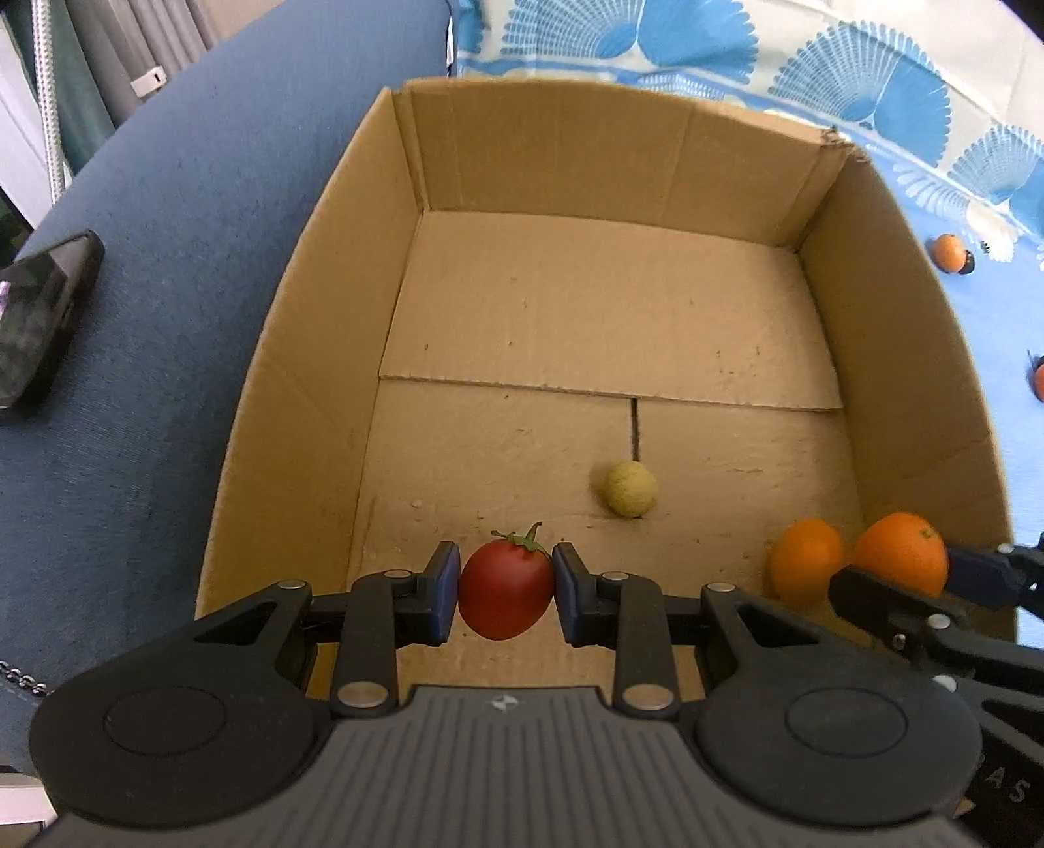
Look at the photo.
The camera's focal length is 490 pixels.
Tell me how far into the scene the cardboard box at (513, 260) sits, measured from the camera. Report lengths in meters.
0.284
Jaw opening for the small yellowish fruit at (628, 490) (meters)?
0.025
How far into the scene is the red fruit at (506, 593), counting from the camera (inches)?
5.1
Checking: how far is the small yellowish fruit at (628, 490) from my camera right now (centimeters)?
21.3
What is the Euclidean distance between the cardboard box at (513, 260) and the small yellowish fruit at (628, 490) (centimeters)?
15.8
